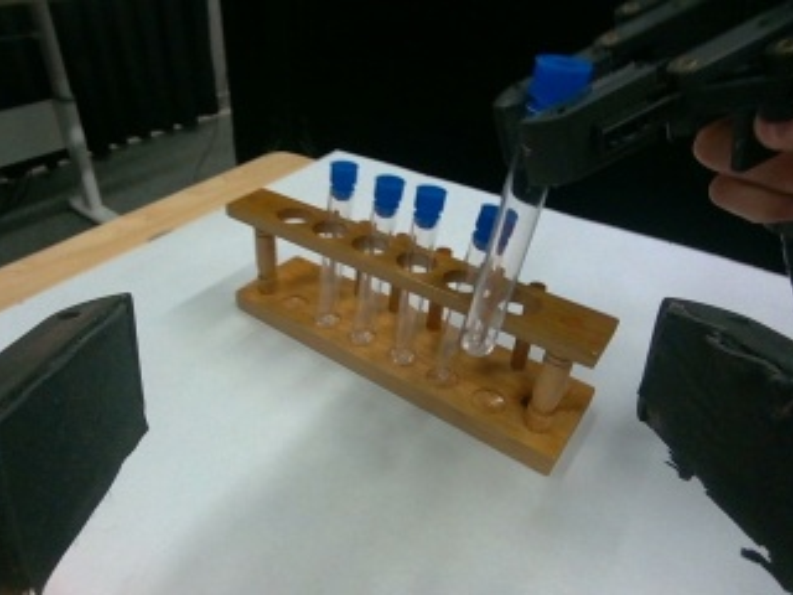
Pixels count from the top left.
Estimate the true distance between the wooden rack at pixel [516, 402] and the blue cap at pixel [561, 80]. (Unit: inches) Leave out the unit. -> 7.7
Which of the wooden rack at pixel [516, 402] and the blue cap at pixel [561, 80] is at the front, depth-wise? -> blue cap
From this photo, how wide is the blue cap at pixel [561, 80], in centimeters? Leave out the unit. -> 1.7
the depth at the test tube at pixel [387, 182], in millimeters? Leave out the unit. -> 291
